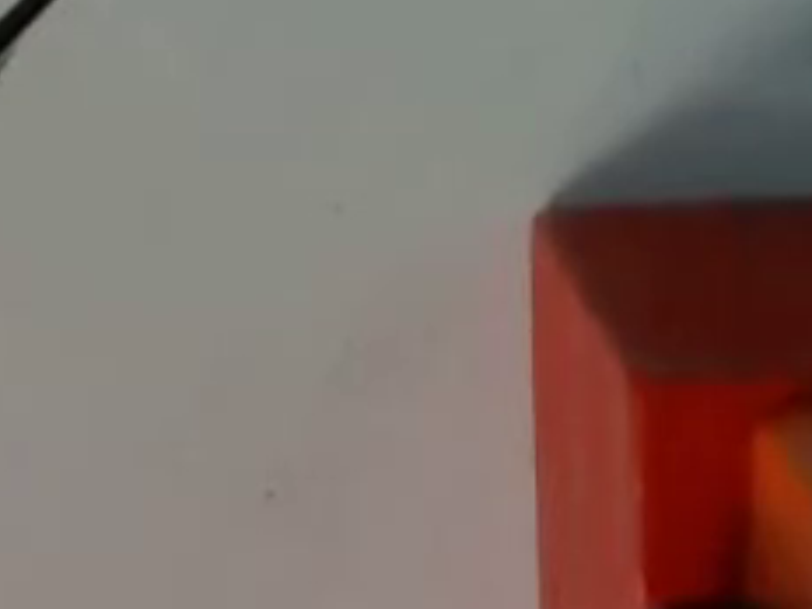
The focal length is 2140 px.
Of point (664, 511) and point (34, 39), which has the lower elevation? Point (34, 39) is lower.
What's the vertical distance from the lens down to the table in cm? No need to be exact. It's 17 centimetres up.
